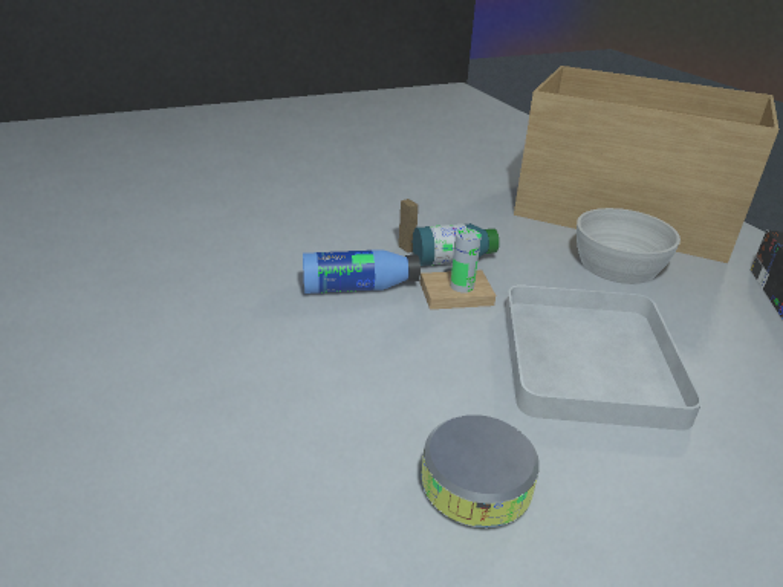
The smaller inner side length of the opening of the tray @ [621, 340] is 14.9 cm.
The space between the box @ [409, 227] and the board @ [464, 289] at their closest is 7.0 cm.
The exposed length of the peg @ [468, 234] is 6.4 cm.
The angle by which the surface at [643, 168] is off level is 90°.
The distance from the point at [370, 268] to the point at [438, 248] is 9.6 cm.
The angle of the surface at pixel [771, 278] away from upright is 0°.
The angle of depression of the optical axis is 33°.
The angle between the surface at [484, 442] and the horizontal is 0°.
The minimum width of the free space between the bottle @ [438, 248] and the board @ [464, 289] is 2.3 cm.
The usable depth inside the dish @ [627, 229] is 4.6 cm.
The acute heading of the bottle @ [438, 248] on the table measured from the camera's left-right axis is 13°.
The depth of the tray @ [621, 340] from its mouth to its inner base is 2.2 cm.
